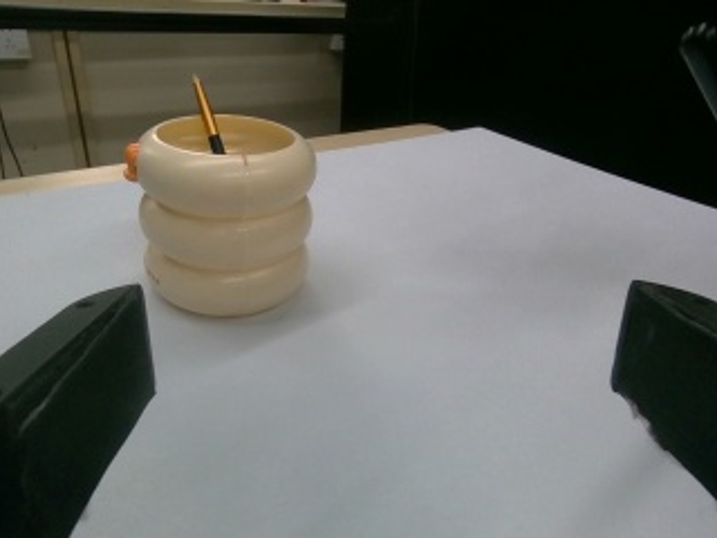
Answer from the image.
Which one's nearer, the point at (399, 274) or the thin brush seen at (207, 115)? the thin brush seen at (207, 115)
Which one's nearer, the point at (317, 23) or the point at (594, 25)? the point at (594, 25)
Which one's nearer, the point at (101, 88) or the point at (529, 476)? the point at (529, 476)
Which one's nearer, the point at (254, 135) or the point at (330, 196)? the point at (254, 135)
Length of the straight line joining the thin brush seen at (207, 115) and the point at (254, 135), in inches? 1.2 in
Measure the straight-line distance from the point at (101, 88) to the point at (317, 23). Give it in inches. 25.6 in
